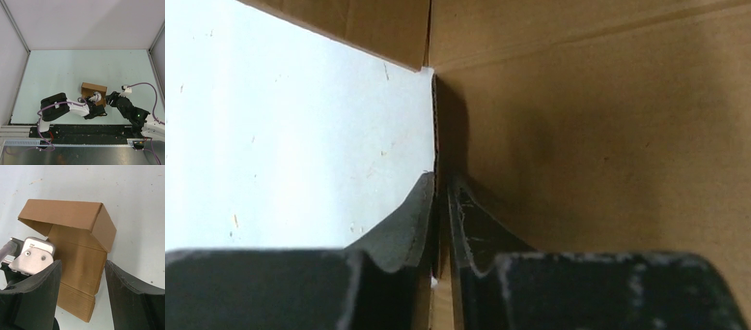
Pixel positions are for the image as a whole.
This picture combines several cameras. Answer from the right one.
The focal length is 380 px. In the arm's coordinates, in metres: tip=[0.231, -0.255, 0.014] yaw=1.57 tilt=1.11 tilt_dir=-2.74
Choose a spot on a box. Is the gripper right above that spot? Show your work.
Box: at (597, 81)
Spot straight below the gripper: (446, 171)
Error right in the picture ≈ 0.062 m
Error up in the picture ≈ 0.028 m
Picture right, in the arm's axes = (cos(yaw), sin(yaw)) = (cos(1.57), sin(1.57)) = (0.001, 1.000)
Picture up, in the arm's axes = (-sin(yaw), cos(yaw)) = (-1.000, 0.001)
Move = error right × picture right + error up × picture up = 0.062 × (0.001, 1.000) + 0.028 × (-1.000, 0.001) = (-0.028, 0.062) m
New position = tip + move = (0.231, -0.255) + (-0.028, 0.062) = (0.203, -0.193) m
Length of the move = √((-0.028)² + 0.062²) = 0.068 m
Lined up (within 0.02 m)? 0.068 ≥ 0.02, so no
